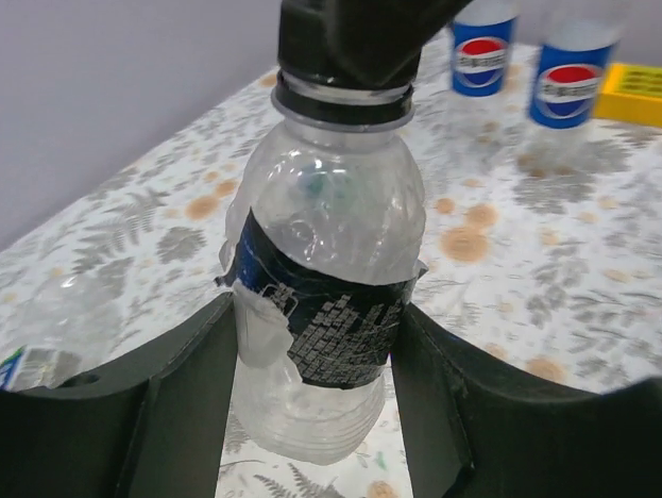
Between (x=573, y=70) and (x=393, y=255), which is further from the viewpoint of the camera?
(x=573, y=70)

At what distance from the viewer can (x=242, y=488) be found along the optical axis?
1.015 feet

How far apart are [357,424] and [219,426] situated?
4.9 cm

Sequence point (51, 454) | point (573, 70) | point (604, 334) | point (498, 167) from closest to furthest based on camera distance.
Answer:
point (51, 454), point (604, 334), point (573, 70), point (498, 167)

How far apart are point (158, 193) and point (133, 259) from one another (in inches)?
4.41

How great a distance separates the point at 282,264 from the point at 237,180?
1.525 ft

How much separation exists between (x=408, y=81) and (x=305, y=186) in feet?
0.10

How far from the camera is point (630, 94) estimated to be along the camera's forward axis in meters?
0.47

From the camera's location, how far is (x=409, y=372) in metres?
0.11

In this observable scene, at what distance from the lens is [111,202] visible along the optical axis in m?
0.56

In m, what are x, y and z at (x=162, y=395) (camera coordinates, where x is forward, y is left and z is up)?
(0.073, 0.030, -0.026)

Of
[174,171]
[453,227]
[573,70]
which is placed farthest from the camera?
[174,171]

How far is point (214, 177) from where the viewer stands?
55.7cm

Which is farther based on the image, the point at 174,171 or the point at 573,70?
the point at 174,171

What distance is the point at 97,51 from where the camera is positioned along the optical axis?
20.68 inches

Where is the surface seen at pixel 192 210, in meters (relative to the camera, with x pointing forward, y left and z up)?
(0.520, 0.174, 0.049)

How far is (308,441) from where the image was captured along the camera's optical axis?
0.14 meters

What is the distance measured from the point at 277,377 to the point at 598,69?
1.257 ft

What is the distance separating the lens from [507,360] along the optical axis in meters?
0.34

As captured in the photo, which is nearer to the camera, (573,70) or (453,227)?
(573,70)

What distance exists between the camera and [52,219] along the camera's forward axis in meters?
0.56

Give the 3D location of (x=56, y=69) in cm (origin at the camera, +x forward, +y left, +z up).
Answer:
(50.3, 34.0, 22.2)

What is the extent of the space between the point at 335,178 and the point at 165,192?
0.52m
